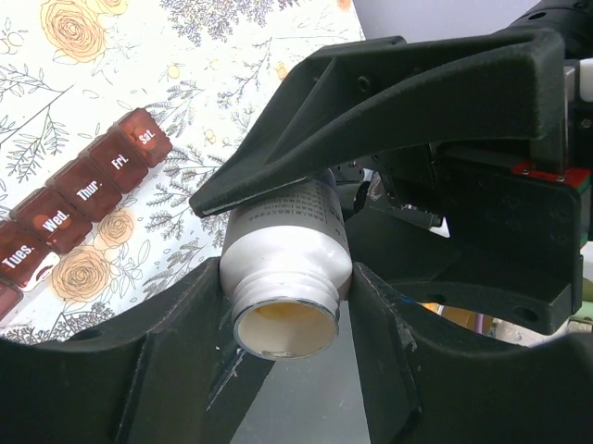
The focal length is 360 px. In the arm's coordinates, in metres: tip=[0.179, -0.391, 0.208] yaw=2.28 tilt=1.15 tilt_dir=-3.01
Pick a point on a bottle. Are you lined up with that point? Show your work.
Bottle: at (284, 261)
Where the gripper would land, going straight down: (93, 247)
Gap right in the image ≈ -0.023 m (measured parallel to the ground, though from here the point appears right of the landing spot)
Gap up in the image ≈ 0.007 m (measured parallel to the ground, though from here the point appears below the landing spot)
Image right, in the arm's axes = (cos(yaw), sin(yaw)) = (cos(2.28), sin(2.28)) = (-0.651, 0.759)
Image up, in the arm's axes = (-sin(yaw), cos(yaw)) = (-0.759, -0.651)
Move = gap right × image right + gap up × image up = -0.023 × (-0.651, 0.759) + 0.007 × (-0.759, -0.651) = (0.010, -0.022) m
Target = tip + move = (0.179, -0.391) + (0.010, -0.022) = (0.189, -0.413) m
Distance to move = √(0.010² + (-0.022)²) = 0.024 m
Lined up (within 0.02 m)? 0.024 ≥ 0.02, so no
